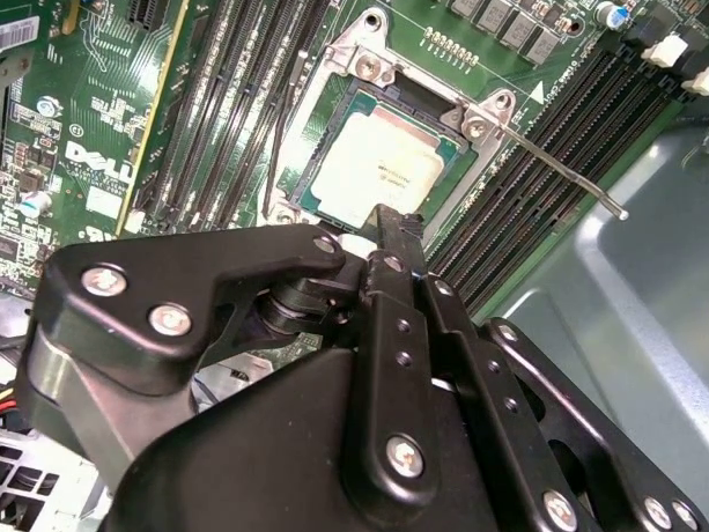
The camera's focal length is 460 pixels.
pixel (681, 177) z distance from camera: 6.6 in.
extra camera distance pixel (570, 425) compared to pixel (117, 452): 1.5 in.
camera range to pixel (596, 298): 7.0 in.
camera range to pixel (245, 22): 6.0 in.
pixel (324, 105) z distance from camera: 6.7 in.
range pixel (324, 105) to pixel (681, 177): 5.4 in.
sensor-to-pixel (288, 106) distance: 6.7 in.
